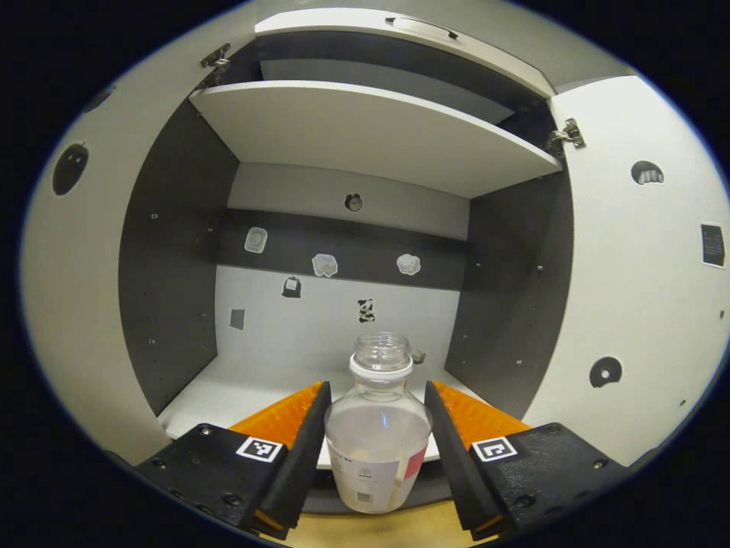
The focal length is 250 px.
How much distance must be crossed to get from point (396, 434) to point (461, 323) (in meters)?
0.386

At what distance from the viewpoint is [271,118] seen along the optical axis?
0.236 metres

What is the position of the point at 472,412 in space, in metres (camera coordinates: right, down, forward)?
(0.052, 0.077, 0.093)

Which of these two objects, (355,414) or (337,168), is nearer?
(355,414)

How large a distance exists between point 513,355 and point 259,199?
0.498 metres

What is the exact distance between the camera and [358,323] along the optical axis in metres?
0.421

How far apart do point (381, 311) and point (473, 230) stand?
0.835 feet

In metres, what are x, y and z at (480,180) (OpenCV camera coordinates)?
(0.195, -0.185, 0.356)

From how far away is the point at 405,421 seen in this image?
96mm

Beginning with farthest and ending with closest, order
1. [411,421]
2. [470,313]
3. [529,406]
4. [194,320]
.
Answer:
[470,313] > [194,320] > [529,406] > [411,421]

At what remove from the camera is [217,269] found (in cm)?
37.7

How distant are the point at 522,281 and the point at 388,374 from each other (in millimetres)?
296

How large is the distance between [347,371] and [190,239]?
364 mm

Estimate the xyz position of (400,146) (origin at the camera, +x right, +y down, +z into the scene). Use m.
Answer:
(0.047, -0.204, 0.298)

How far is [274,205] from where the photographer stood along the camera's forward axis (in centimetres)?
39.0

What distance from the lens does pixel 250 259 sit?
387 mm

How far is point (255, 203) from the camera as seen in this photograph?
1.260 ft

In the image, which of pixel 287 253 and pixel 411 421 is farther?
pixel 287 253

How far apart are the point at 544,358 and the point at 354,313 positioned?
311 millimetres

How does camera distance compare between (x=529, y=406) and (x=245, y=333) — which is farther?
(x=245, y=333)

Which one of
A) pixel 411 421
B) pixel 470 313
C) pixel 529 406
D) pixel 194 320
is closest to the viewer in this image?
pixel 411 421

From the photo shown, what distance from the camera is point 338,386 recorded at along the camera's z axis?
1.213 feet

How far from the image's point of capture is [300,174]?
0.396m
